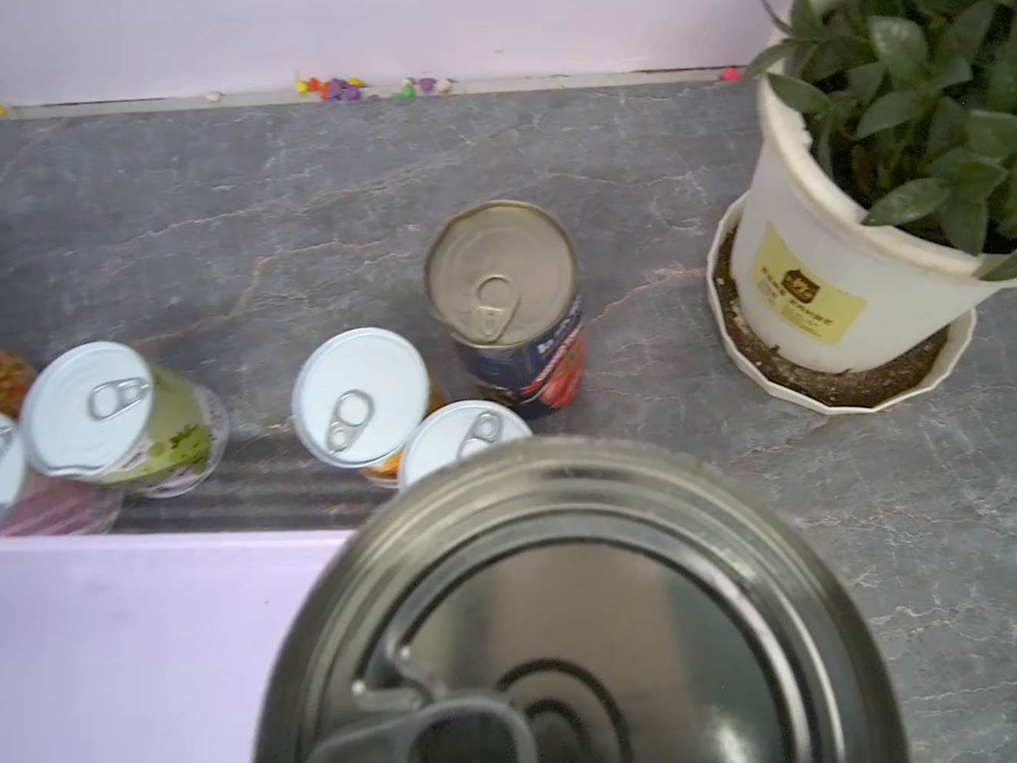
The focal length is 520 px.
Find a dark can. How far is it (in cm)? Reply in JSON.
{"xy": [502, 258], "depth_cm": 25.0}
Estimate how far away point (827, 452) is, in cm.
32.5
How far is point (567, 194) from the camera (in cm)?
37.9
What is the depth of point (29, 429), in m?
0.287
